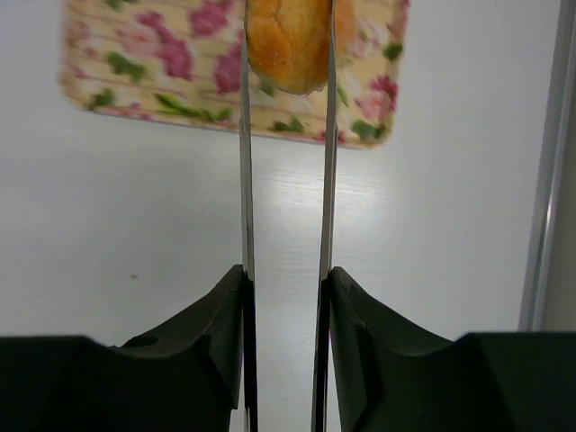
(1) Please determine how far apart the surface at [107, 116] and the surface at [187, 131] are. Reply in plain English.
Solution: The straight-line distance between the surface at [107, 116] and the surface at [187, 131] is 71 millimeters.
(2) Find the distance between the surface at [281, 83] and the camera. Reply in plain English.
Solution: Judging by eye, the surface at [281, 83] is 177 millimeters from the camera.
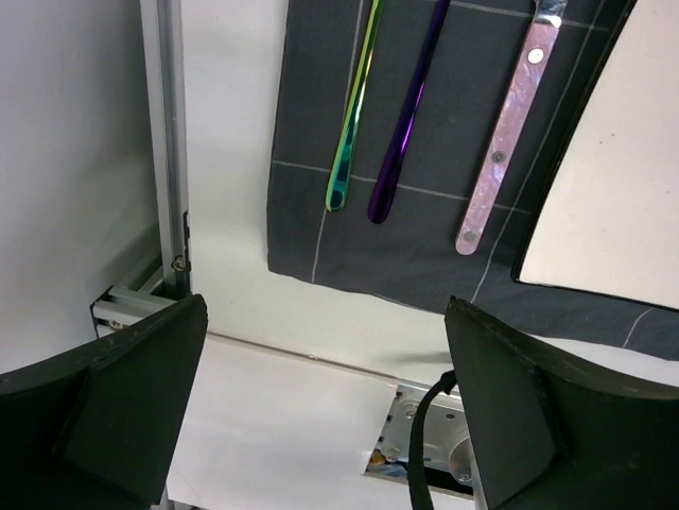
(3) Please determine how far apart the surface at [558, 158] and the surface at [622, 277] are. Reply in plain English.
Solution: The straight-line distance between the surface at [558, 158] and the surface at [622, 277] is 79 millimeters.
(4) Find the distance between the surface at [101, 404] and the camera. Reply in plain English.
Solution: Judging by eye, the surface at [101, 404] is 85 millimeters from the camera.
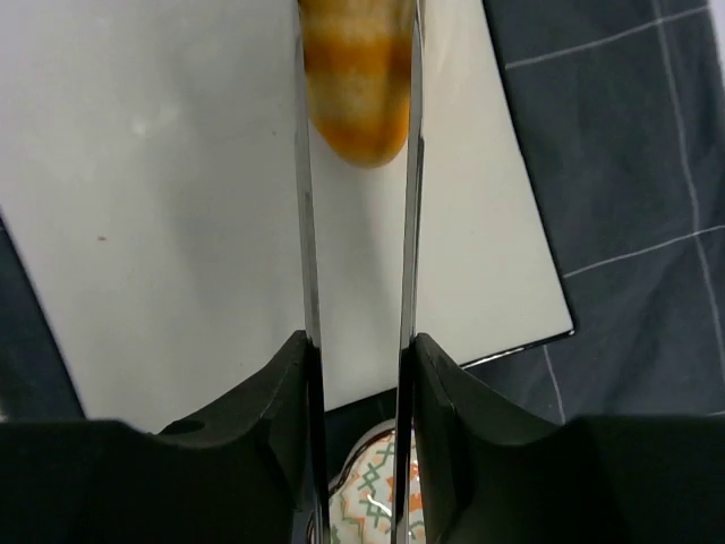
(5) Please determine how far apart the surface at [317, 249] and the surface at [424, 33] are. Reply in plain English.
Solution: The straight-line distance between the surface at [317, 249] and the surface at [424, 33] is 101 millimeters.
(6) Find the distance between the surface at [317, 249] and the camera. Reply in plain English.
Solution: Judging by eye, the surface at [317, 249] is 196 millimeters from the camera.
